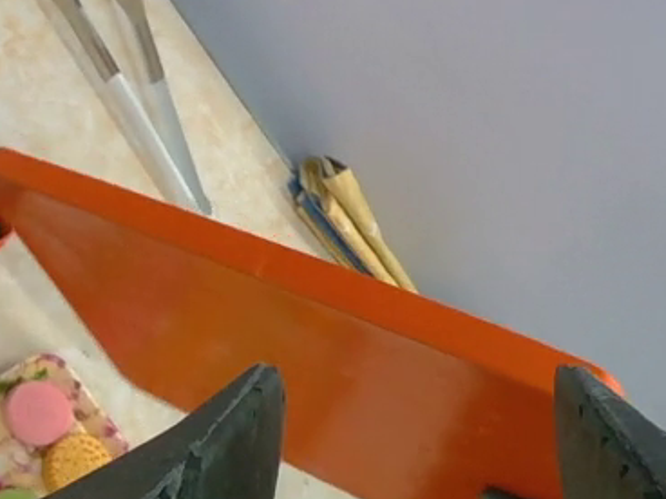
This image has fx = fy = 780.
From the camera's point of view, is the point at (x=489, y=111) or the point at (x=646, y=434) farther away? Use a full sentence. Given the point at (x=646, y=434) and the point at (x=489, y=111), the farther one from the lens is the point at (x=489, y=111).
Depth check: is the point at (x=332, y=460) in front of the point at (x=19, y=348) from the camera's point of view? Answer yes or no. Yes.
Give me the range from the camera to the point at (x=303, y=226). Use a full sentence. The picture puts the point at (x=303, y=226) at a depth of 87.6 centimeters.
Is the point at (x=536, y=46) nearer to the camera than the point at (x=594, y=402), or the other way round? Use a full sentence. Depth-wise, of the point at (x=594, y=402) and the point at (x=536, y=46), the nearer is the point at (x=594, y=402).
